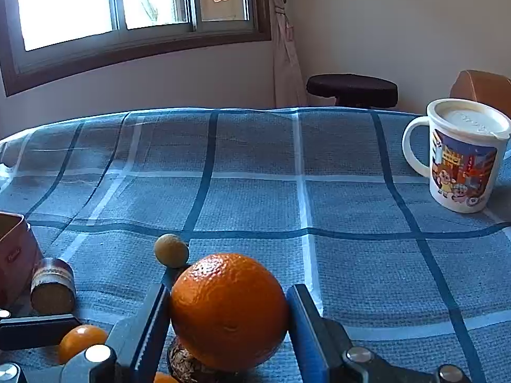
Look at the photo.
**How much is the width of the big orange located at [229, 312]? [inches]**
about 1.7 inches

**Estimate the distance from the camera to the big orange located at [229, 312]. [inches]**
about 4.0 inches

